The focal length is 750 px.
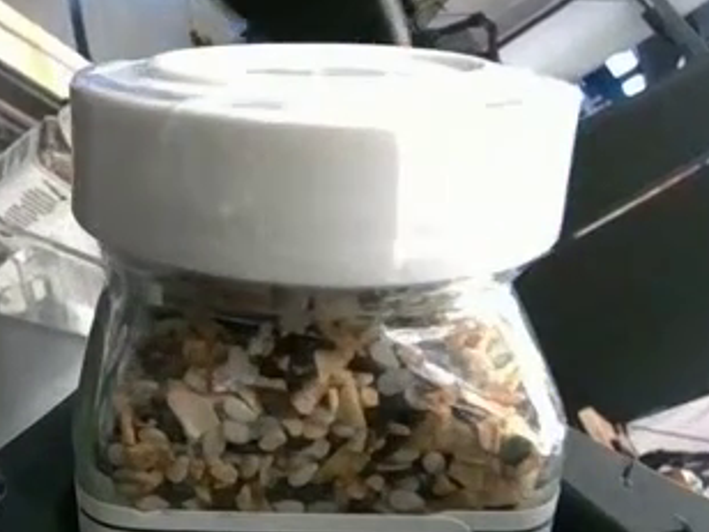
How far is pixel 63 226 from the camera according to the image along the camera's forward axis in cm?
45.4

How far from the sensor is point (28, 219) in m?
0.43

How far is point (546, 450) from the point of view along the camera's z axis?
6.7cm

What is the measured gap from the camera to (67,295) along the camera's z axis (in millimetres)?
493

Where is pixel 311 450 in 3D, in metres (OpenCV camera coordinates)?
(-0.004, 0.015, 0.061)

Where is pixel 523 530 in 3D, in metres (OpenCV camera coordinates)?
(0.014, 0.023, 0.067)

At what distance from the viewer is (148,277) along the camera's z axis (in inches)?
2.32

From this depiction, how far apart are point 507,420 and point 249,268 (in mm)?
26

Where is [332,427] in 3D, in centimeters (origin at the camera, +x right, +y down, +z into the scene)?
(-0.2, 1.3, 6.1)

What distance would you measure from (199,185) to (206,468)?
2.4 centimetres

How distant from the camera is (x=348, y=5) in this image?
115 millimetres

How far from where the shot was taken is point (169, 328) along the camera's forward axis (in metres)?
0.06

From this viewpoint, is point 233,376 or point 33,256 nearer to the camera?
point 233,376

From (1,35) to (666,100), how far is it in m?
1.02

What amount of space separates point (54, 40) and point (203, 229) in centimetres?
69.7

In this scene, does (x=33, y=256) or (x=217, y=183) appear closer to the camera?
(x=217, y=183)

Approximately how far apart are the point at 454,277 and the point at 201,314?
0.02 metres

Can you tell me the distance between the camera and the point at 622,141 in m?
1.33

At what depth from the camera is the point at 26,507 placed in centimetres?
6.2
